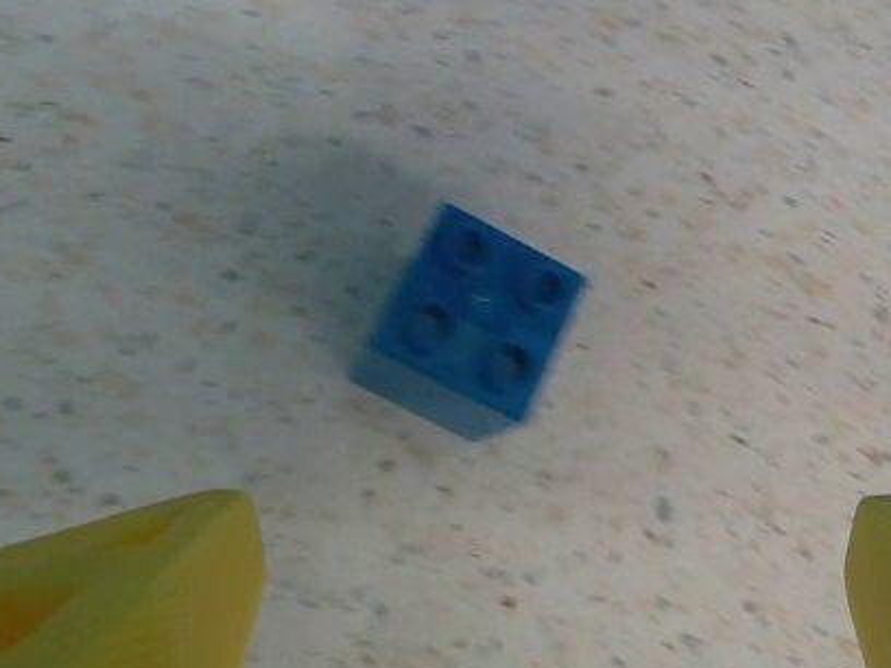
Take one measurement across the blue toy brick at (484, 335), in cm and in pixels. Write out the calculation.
Physical size ≈ 3.1 cm
Endpoints: (395, 288), (547, 369)
Apparent size = √((547 − 395)² + (369 − 288)²) = 172 px
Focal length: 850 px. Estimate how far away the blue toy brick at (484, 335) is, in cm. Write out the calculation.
Depth = focal length × physical size / apparent size = 850 × 3.1 / 172 = 15.3 cm
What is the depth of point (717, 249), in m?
0.223
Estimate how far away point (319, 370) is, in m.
0.182
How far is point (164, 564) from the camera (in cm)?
7.3
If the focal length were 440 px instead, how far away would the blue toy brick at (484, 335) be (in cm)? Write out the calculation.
Depth = focal length × physical size / apparent size = 440 × 3.1 / 172 = 7.9 cm
